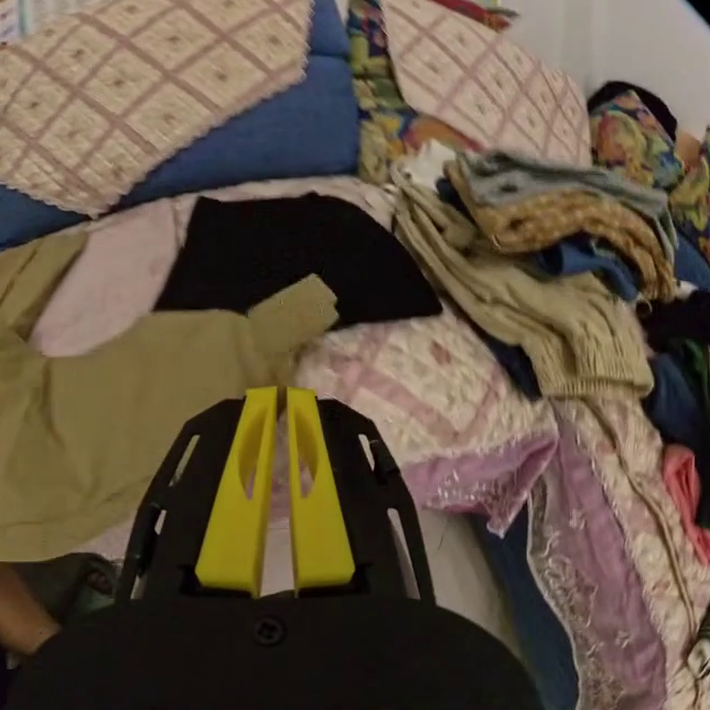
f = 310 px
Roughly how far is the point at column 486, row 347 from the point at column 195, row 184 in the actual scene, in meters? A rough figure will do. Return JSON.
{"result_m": 0.72}
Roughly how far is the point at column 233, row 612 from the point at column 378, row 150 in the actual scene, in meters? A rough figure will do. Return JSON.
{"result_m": 0.94}
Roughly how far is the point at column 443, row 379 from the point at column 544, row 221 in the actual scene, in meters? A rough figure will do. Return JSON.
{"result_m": 0.23}
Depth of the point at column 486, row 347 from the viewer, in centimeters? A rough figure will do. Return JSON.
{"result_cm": 45}
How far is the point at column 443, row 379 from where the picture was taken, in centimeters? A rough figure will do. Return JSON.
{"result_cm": 40}
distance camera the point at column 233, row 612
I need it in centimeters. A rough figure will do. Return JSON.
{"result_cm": 4}
